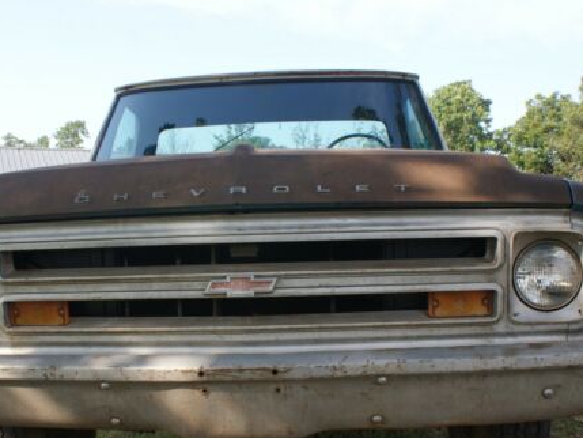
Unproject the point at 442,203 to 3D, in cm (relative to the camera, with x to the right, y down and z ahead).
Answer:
(45, -5, 207)

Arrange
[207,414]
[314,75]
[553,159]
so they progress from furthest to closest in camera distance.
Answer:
[553,159] → [314,75] → [207,414]

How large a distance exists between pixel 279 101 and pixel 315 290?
5.31 ft

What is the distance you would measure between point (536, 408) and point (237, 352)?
88 cm

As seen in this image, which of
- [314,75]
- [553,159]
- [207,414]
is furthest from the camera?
[553,159]

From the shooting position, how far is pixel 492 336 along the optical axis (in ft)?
6.88

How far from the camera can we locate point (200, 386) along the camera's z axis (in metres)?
1.97

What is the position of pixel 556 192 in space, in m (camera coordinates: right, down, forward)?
(0.80, -0.08, 2.11)

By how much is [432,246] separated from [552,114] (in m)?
41.7

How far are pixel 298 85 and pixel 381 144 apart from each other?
1.73 ft

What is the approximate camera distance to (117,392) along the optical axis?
2019 mm

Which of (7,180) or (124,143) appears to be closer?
(7,180)

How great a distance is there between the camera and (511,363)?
197cm

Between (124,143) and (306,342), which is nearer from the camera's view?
(306,342)

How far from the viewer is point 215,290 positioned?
2065mm

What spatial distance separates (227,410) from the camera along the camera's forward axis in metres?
1.97

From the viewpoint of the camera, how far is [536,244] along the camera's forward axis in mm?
2131

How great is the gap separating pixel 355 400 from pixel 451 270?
0.48m

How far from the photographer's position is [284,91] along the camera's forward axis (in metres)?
3.48

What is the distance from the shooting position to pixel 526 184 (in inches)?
83.4

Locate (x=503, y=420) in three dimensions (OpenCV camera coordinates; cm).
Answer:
(62, 59, 203)

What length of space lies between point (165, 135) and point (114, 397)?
177 cm
